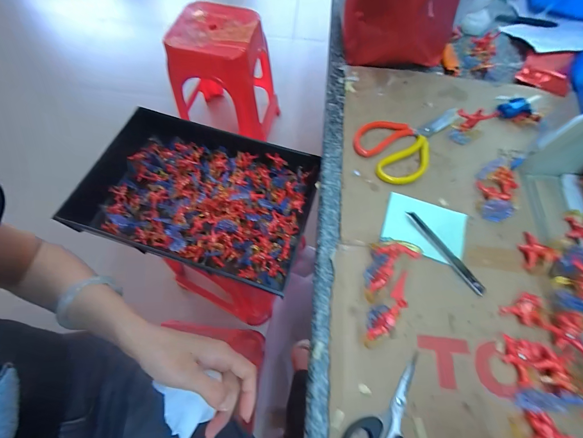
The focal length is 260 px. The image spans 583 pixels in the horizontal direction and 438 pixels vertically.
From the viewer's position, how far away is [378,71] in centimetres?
47.2

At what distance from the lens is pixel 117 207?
61.5cm

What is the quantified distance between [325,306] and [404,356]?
0.318 feet

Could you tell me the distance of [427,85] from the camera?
1.510ft

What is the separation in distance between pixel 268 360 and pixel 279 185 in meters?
0.695

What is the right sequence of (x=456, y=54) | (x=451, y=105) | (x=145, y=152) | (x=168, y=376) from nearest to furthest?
(x=168, y=376), (x=451, y=105), (x=456, y=54), (x=145, y=152)

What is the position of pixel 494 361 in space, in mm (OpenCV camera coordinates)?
(222, 156, 289)

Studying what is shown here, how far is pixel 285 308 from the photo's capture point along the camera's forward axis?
1.008 meters

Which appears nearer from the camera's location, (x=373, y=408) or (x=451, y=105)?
(x=373, y=408)

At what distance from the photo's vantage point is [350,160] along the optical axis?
396 millimetres

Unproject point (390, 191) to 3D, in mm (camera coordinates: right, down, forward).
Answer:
(138, -39, 367)

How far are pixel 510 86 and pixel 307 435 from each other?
629 millimetres

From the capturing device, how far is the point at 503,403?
0.895ft

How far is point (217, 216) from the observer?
57.7 cm

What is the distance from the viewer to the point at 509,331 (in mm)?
300

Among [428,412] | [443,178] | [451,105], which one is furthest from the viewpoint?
[451,105]

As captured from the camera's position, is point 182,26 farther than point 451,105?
Yes

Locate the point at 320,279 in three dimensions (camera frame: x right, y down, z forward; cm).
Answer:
(3.5, 7.4, 32.7)

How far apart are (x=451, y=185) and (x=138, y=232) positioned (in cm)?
60.9

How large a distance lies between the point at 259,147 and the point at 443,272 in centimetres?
46.6

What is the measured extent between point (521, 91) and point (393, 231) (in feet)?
1.325

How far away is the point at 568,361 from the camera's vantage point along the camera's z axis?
0.286 m

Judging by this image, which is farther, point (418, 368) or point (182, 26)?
point (182, 26)
